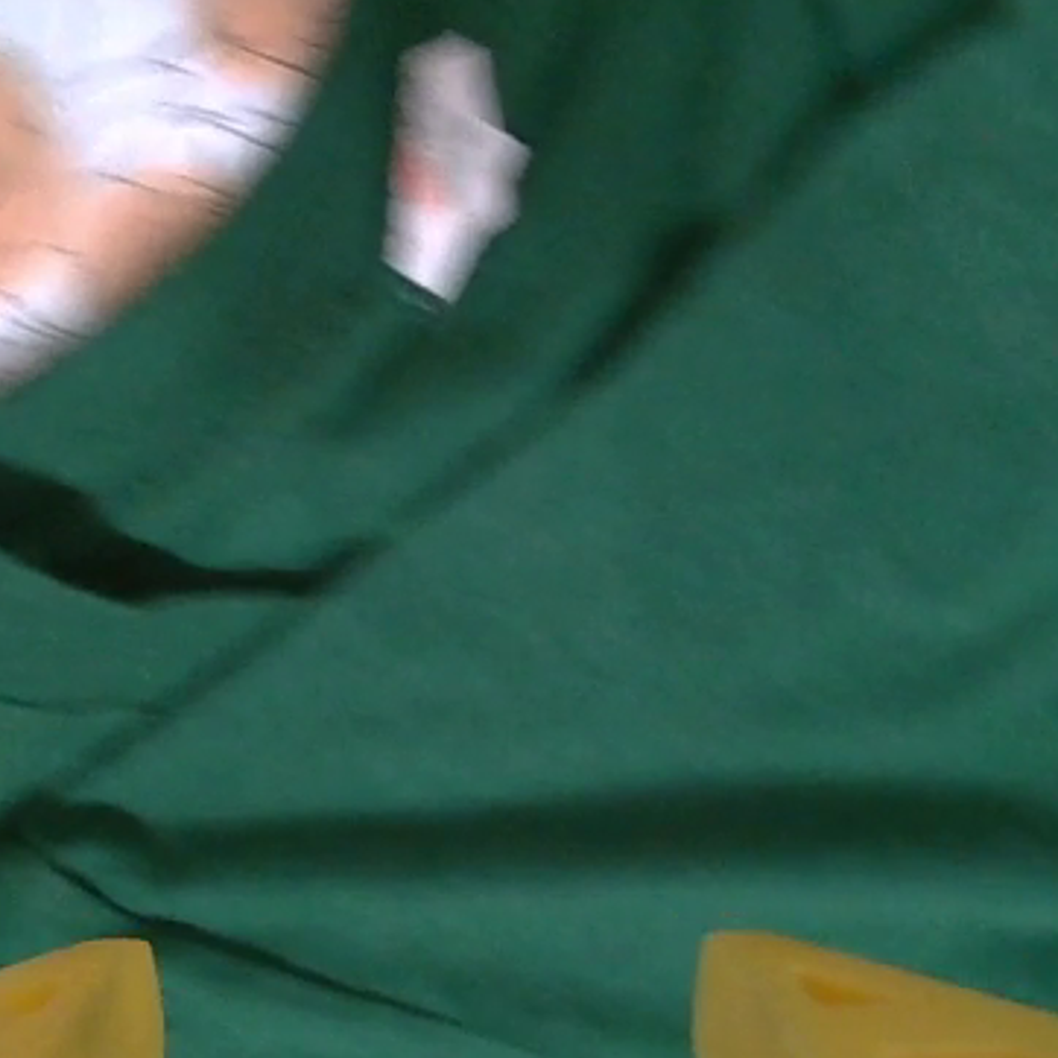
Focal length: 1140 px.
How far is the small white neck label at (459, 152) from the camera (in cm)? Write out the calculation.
Real size ≈ 3.7 cm
Opposite edges: (444, 299), (472, 41)
Size in pixels = √((472 − 444)² + (299 − 41)²) = 260 px
Depth = focal length × real size ÷ size in pixels = 1140 × 3.7 ÷ 260 = 16.2 cm
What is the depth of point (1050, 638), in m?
0.20
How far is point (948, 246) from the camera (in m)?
0.18
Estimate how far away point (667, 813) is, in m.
0.20
